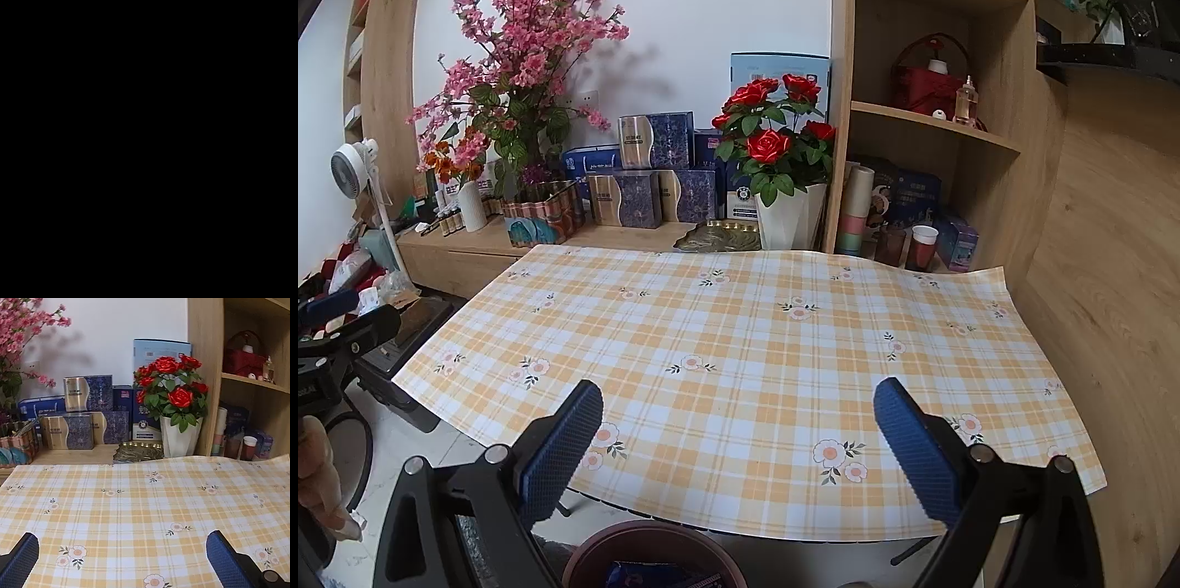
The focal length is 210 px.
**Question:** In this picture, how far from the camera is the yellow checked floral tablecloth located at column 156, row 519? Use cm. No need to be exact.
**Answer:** Approx. 49 centimeters

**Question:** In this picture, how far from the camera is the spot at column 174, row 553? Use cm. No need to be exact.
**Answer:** Approx. 39 centimeters

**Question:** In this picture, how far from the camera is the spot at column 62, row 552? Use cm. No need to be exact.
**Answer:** Approx. 37 centimeters

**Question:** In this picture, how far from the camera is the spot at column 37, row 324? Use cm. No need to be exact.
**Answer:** Approx. 77 centimeters

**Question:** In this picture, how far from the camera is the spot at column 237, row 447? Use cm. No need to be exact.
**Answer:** Approx. 89 centimeters

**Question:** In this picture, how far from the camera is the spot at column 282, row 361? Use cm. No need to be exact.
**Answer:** Approx. 79 centimeters

